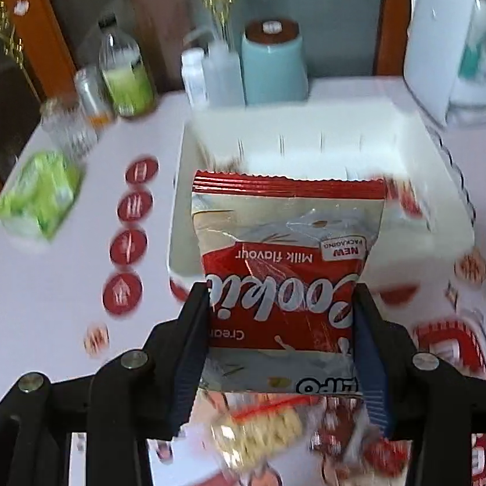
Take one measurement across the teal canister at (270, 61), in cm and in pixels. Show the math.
Real size ≈ 10.0 cm
Endpoints: (241, 64), (304, 58)
Size in the image = √((304 − 241)² + (64 − 58)²) = 63 px
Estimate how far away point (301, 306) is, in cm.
10.7
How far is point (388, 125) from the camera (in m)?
0.50
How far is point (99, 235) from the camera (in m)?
0.46
